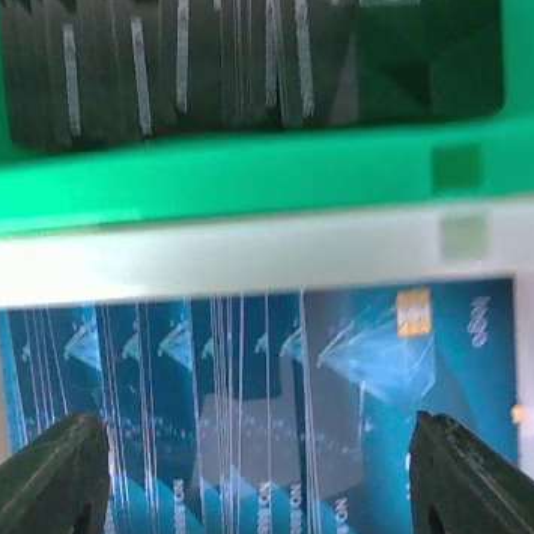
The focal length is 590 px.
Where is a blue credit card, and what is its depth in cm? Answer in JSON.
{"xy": [164, 322], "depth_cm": 15.3}
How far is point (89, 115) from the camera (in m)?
0.16
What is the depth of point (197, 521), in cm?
15.8
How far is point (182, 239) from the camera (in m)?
0.09
